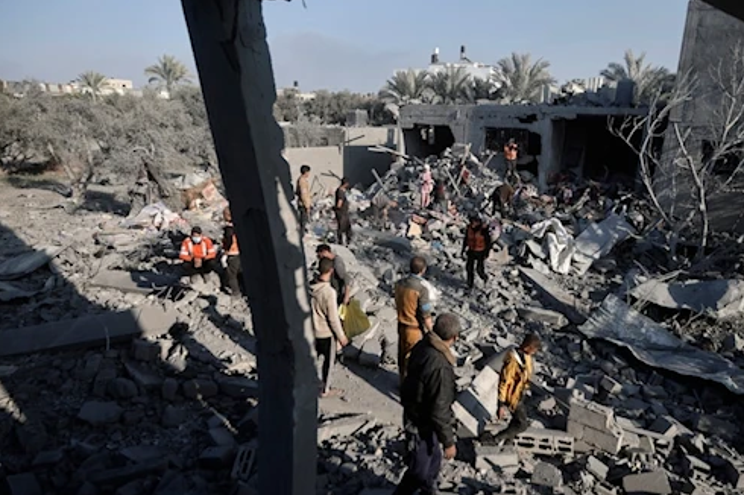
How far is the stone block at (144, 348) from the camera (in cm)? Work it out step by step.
Opposite edges: (131, 350), (161, 350)
Physical span ≈ 31.6 cm
Span in pixels = 161 - 131 = 30 px
Focal length ≈ 480 px
Distance = focal length × physical span / span in pixels = 480 × 31.6 / 30 = 505.6 cm
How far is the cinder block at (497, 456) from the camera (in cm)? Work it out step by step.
Opposite edges: (475, 457), (519, 459)
Physical span ≈ 36.8 cm
Span in pixels = √((519 - 475)² + (459 - 457)²) = 44 px
Distance = focal length × physical span / span in pixels = 480 × 36.8 / 44 = 401.5 cm
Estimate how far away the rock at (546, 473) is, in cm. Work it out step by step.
Opposite edges: (530, 476), (562, 476)
Physical span ≈ 25.5 cm
Span in pixels = 562 - 530 = 32 px
Distance = focal length × physical span / span in pixels = 480 × 25.5 / 32 = 382.5 cm
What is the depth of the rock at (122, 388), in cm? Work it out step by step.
Opposite edges: (108, 391), (138, 391)
Physical span ≈ 28.6 cm
Span in pixels = 138 - 108 = 30 px
Distance = focal length × physical span / span in pixels = 480 × 28.6 / 30 = 457.6 cm
